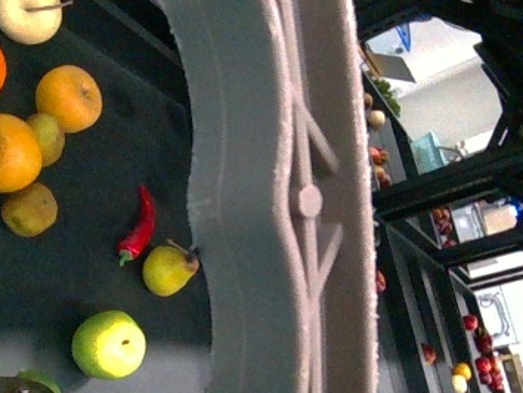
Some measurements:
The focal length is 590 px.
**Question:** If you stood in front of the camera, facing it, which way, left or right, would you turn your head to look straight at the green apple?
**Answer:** right

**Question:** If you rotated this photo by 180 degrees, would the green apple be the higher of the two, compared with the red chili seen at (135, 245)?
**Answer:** yes

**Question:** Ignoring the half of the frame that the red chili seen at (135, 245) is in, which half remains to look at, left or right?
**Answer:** right

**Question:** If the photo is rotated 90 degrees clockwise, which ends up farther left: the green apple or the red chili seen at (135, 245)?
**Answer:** the green apple

